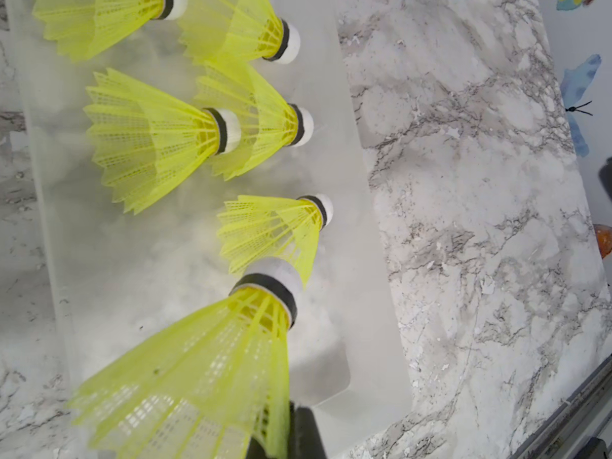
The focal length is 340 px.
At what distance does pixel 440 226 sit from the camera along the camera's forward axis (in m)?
0.341

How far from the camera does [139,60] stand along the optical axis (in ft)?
0.650

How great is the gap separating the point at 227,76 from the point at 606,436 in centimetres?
60.2

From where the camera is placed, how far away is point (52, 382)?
157mm

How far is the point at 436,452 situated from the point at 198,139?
0.304 metres

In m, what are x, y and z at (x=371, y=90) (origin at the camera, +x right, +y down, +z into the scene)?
(0.057, -0.116, 0.310)

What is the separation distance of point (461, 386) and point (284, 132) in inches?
10.81

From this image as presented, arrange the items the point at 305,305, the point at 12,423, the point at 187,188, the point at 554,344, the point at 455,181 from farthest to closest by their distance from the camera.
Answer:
the point at 554,344, the point at 455,181, the point at 305,305, the point at 187,188, the point at 12,423

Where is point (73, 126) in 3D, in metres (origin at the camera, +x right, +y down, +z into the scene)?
(-0.126, -0.052, 0.174)

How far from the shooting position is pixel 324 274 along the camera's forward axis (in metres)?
0.255

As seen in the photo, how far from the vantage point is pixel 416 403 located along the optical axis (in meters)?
0.293

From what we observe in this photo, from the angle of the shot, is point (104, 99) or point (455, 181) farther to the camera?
point (455, 181)

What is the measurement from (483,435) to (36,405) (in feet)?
1.190

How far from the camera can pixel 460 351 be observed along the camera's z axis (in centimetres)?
33.4

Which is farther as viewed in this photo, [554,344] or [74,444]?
[554,344]

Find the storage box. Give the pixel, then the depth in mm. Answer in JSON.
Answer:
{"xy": [130, 288], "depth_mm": 181}

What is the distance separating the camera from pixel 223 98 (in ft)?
0.638

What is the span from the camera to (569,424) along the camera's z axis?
425mm
